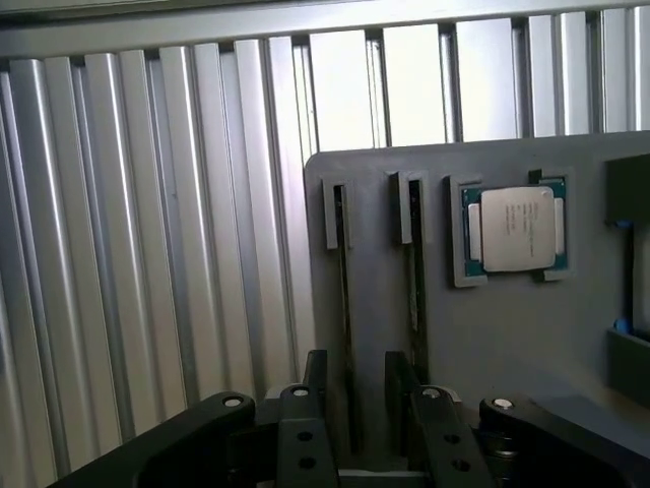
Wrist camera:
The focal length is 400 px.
Which of the tray seen at (488,347) and pixel (299,428) is at the front, depth-wise?
Answer: Pixel (299,428)
How distant is the tray seen at (488,347) from pixel (573,283)?
Answer: 58 millimetres
What's the camera's distance to pixel (302,293)?
Answer: 225 millimetres
How far away from the viewer does pixel (573,283) sit?
Answer: 217 millimetres
What depth does the camera see pixel (622,379) at?
Answer: 211 millimetres
How far from the camera would you say pixel (277,228) is?
Answer: 224 millimetres
Depth of pixel (48,54) from the viewer?
Answer: 218 millimetres
